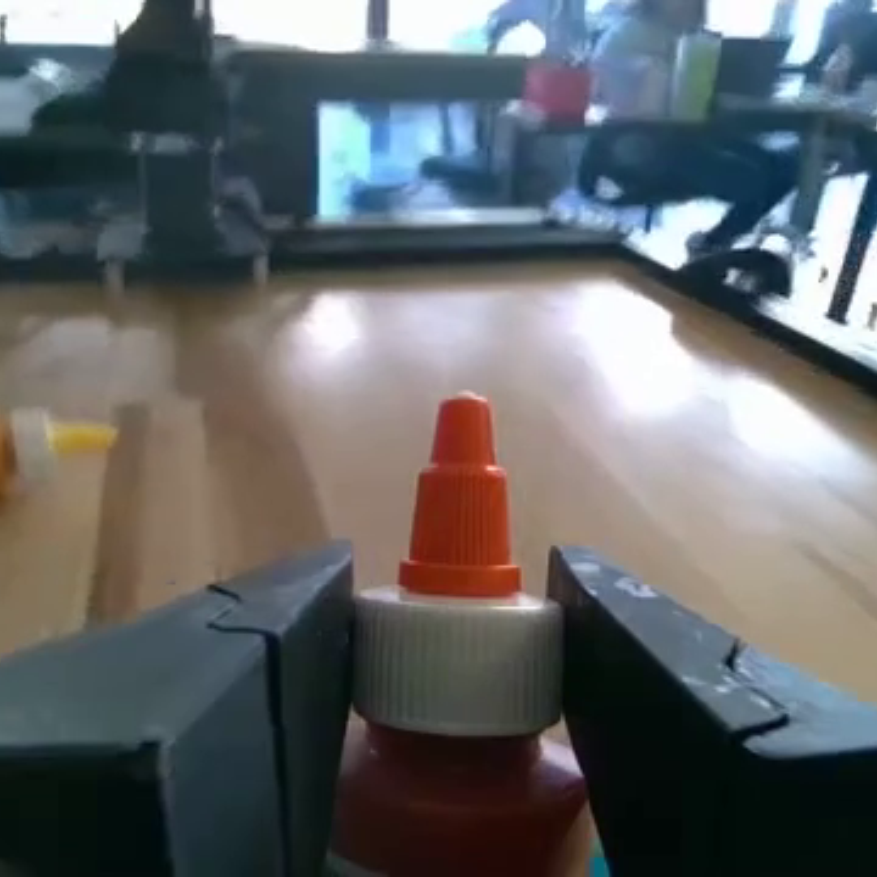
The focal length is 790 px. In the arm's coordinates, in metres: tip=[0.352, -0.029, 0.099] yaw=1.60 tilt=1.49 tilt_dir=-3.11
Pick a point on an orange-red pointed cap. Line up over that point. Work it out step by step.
Orange-red pointed cap: at (461, 522)
Where the gripper would land: (462, 575)
Offset right in the image ≈ -0.001 m
Offset up in the image ≈ -0.007 m (measured in the arm's xy plane; from this camera angle, the point appears above the landing spot)
Image right, in the arm's axes = (cos(yaw), sin(yaw)) = (cos(1.60), sin(1.60)) = (-0.029, 1.000)
Image up, in the arm's axes = (-sin(yaw), cos(yaw)) = (-1.000, -0.029)
Move = offset right × image right + offset up × image up = -0.001 × (-0.029, 1.000) + (-0.007) × (-1.000, -0.029) = (0.007, -0.001) m
Goal = tip + move = (0.352, -0.029) + (0.007, -0.001) = (0.359, -0.030) m
Length of the move = √(0.007² + (-0.001)²) = 0.007 m
Lined up before the move (within 0.02 m)? 0.007 < 0.02, so yes
